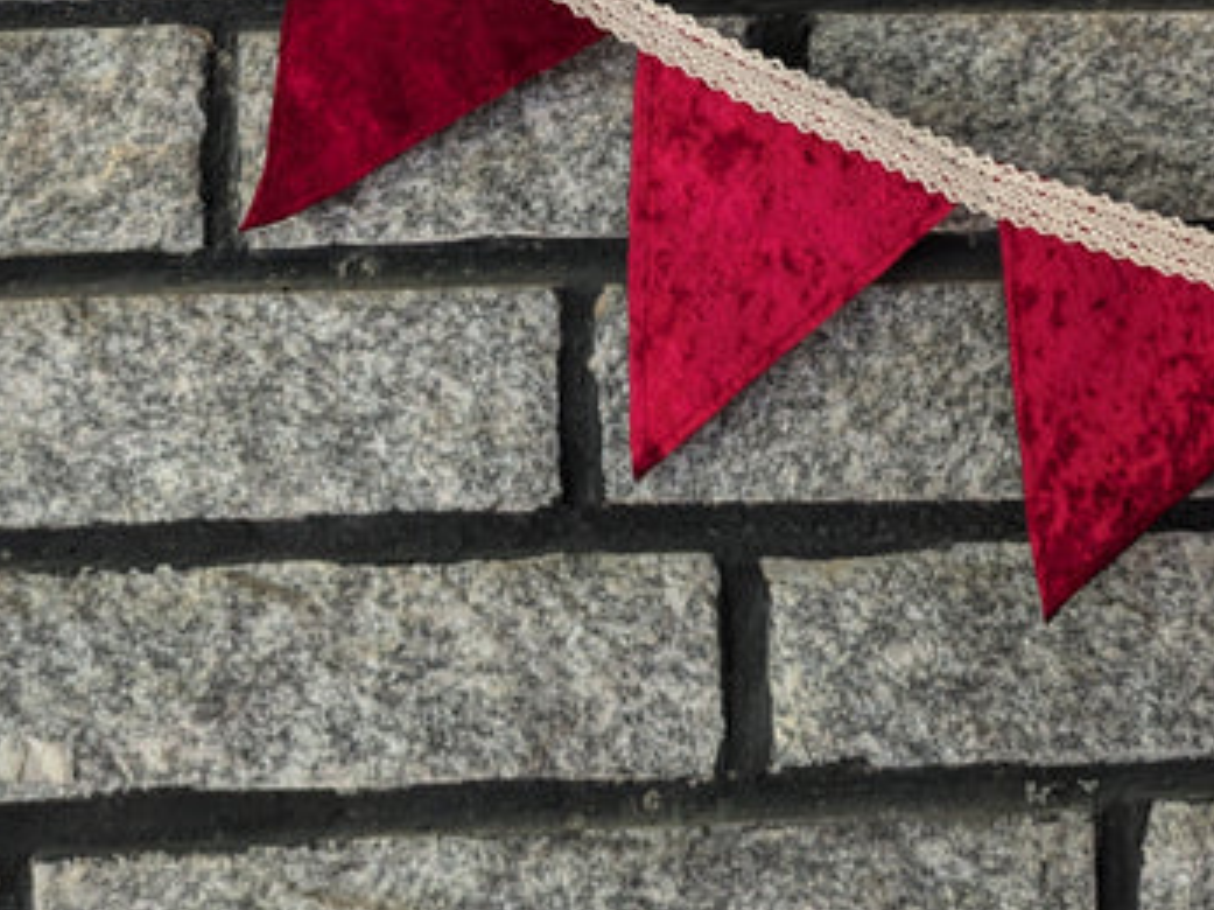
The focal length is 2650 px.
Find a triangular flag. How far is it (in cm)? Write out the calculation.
Position in the image: (739, 246)
Endpoints: (634, 474), (799, 131)
Apparent size = √((799 − 634)² + (474 − 131)²) = 381 px
True size ≈ 13.0 cm
Distance from the camera = focal length × true size / apparent size = 2650 × 13.0 / 381 = 90.4 cm
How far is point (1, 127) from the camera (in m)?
0.925
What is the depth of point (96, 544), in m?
0.925
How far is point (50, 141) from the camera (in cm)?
92.6
